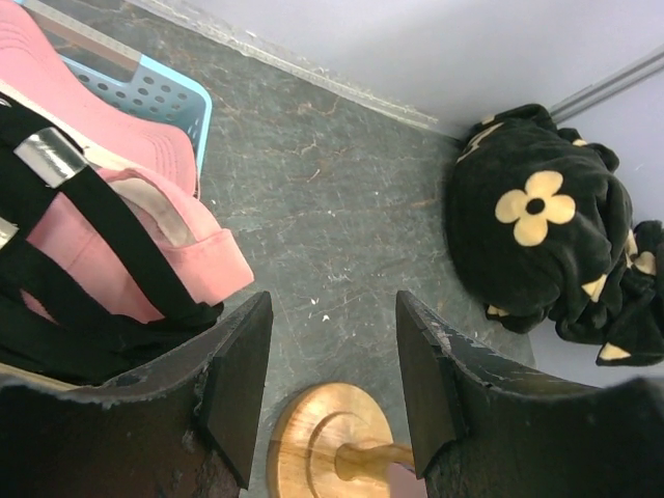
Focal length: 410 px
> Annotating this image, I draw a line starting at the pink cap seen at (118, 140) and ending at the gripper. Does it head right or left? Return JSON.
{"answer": "right"}
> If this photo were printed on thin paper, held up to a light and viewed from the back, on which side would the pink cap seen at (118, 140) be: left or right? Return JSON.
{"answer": "right"}
